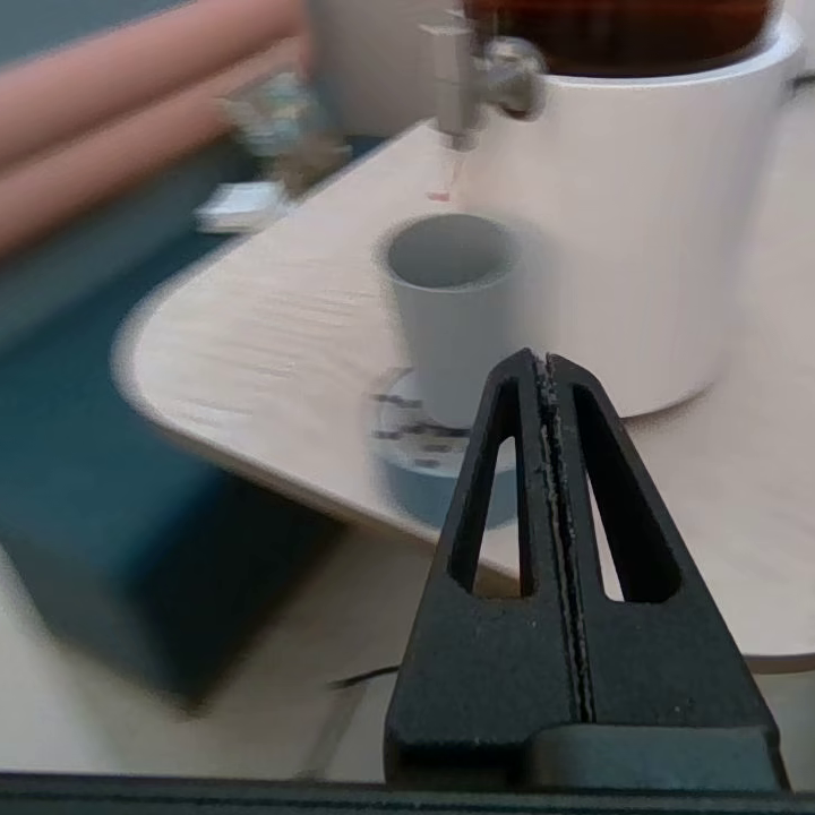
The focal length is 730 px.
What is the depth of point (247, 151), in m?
1.49
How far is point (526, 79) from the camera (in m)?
0.36
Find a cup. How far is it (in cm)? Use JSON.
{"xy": [452, 252], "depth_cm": 42.4}
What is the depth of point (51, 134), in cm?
111.8
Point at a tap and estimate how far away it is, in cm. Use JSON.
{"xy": [497, 80], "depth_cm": 35.4}
